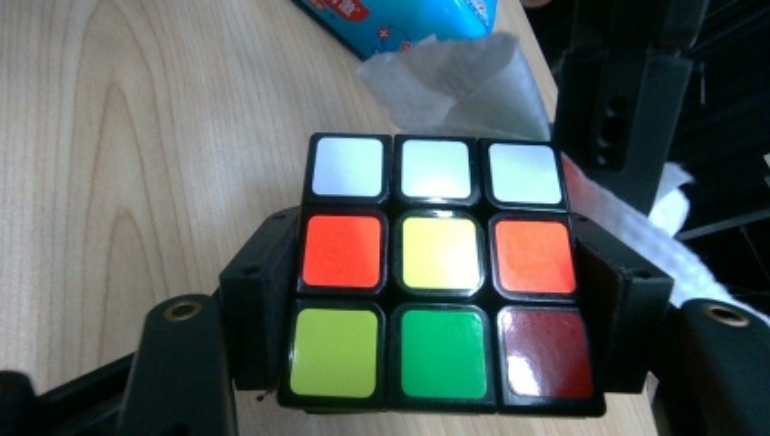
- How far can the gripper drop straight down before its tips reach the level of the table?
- 68mm
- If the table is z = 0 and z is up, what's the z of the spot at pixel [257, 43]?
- 0mm
